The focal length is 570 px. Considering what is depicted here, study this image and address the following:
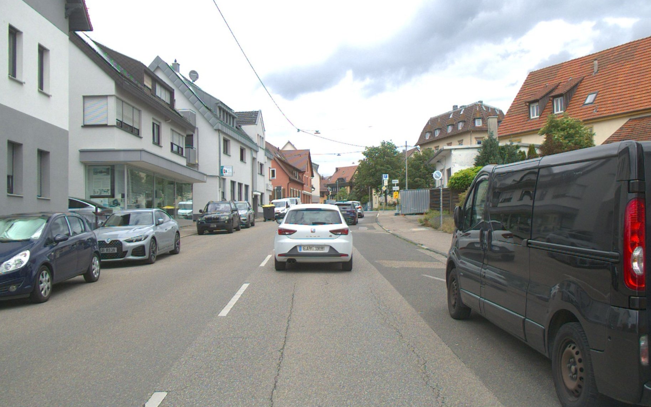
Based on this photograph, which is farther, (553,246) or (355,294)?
(355,294)

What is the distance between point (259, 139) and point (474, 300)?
55038 millimetres

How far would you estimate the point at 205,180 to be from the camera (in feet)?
129

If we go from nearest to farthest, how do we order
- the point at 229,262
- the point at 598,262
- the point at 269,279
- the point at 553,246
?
1. the point at 598,262
2. the point at 553,246
3. the point at 269,279
4. the point at 229,262

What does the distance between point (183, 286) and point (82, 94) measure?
20.1 meters

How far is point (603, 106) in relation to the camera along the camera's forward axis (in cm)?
4273

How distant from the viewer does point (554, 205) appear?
15.2 feet

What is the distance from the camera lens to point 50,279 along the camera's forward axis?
9.75 m

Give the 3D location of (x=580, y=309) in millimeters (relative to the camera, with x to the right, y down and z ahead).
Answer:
(1868, 739, 4194)

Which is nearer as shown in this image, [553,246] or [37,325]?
[553,246]

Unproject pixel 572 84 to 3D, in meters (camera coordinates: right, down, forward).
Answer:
(20.24, -9.29, 46.83)

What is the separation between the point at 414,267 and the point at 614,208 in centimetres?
997

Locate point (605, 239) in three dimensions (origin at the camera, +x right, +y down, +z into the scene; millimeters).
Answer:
(1902, 235, 3889)

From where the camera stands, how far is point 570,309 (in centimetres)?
439

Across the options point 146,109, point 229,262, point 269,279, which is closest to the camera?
point 269,279

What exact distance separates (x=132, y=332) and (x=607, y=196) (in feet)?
17.7

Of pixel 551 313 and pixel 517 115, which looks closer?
pixel 551 313

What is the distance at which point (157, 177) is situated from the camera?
113ft

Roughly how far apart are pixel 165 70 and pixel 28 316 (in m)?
40.6

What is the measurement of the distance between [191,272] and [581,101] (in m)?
40.8

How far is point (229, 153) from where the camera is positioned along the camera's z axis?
49698mm

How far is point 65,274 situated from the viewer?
1050 centimetres

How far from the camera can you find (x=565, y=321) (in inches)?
181
